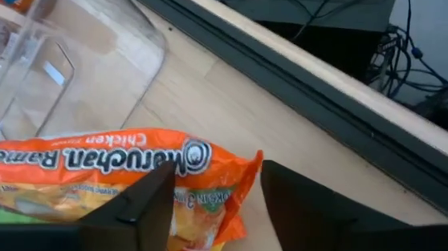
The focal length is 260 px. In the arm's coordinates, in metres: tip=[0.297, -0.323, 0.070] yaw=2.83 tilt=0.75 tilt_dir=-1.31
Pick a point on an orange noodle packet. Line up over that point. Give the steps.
Orange noodle packet: at (87, 172)
Spot straight below the gripper: (217, 169)
Error right in the picture ≈ -0.047 m
Error up in the picture ≈ -0.003 m
Picture right, in the arm's axes = (cos(yaw), sin(yaw)) = (cos(2.83), sin(2.83)) = (-0.952, 0.307)
Picture up, in the arm's axes = (-sin(yaw), cos(yaw)) = (-0.307, -0.952)
Move = error right * picture right + error up * picture up = -0.047 * (-0.952, 0.307) + (-0.003) * (-0.307, -0.952) = (0.046, -0.012) m
Target = tip + move = (0.297, -0.323) + (0.046, -0.012) = (0.343, -0.335) m
Length of the move = sqrt(0.046^2 + (-0.012)^2) = 0.048 m
Lined up before moving (within 0.02 m)? 0.048 >= 0.02, so no
